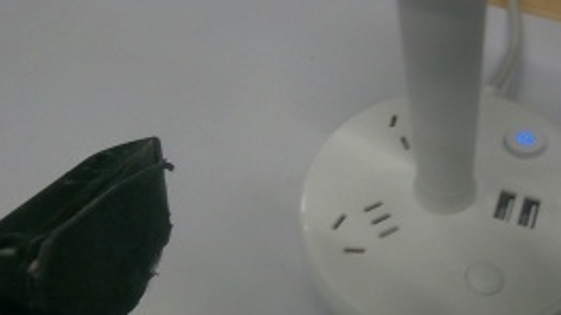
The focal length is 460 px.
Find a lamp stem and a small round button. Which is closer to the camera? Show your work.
Lamp stem: pixel (441, 11), depth: about 11.2 cm
Small round button: pixel (483, 278), depth: about 15.3 cm
Comparison: 11.2 < 15.3
Closer: lamp stem
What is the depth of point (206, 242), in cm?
21.3
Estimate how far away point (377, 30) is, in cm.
30.8
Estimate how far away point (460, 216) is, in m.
0.17
